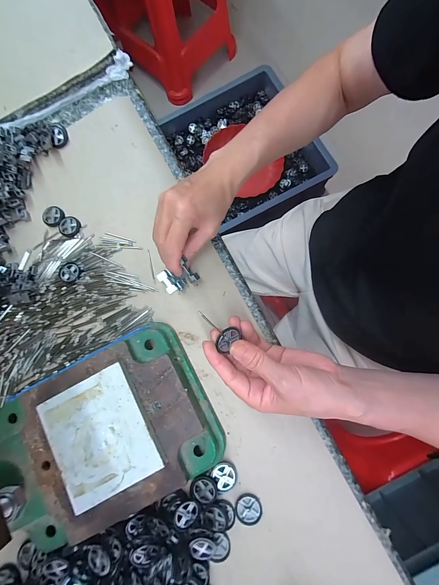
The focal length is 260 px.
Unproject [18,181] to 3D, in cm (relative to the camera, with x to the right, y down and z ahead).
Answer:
(-27.2, -15.1, 34.8)

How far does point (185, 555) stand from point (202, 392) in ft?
0.492

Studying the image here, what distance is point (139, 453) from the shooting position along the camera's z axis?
0.241 meters

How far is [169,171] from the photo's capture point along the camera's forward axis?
34.4 centimetres

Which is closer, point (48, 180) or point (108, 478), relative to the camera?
point (108, 478)

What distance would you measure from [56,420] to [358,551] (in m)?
0.340

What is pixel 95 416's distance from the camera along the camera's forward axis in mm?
248

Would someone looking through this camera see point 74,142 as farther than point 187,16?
No

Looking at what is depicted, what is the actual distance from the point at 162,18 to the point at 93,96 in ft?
2.859

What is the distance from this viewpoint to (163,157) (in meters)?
0.347

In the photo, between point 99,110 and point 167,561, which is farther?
point 99,110

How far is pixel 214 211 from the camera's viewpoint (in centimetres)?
26.6

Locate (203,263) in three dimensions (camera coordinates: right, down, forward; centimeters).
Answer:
(-2.0, -3.6, 32.0)

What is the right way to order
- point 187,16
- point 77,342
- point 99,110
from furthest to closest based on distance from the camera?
point 187,16 → point 99,110 → point 77,342

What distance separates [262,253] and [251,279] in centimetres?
6.1

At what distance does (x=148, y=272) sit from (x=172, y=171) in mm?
141

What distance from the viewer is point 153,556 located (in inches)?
9.80

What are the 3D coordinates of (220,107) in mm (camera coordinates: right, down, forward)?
(4, -579, 806)

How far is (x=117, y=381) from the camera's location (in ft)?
0.829

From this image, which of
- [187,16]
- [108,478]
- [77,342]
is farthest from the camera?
[187,16]

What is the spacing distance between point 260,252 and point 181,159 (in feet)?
1.603

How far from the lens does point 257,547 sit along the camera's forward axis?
26.6cm

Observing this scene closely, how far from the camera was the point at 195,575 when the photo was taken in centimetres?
25.1
